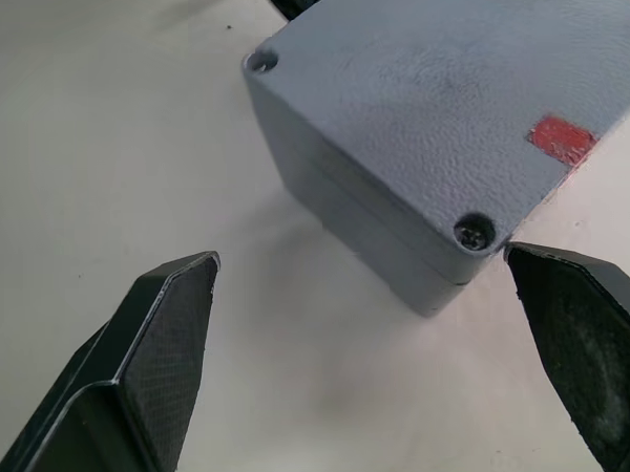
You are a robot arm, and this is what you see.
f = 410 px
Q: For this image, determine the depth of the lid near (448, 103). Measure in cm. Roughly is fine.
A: 10
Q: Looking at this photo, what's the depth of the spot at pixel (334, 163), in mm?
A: 103
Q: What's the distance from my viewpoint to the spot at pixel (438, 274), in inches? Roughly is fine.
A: 4
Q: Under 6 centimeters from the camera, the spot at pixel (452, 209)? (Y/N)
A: N.
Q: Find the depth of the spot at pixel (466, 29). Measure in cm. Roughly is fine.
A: 11
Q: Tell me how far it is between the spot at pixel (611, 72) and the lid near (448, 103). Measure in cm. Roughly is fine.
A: 4
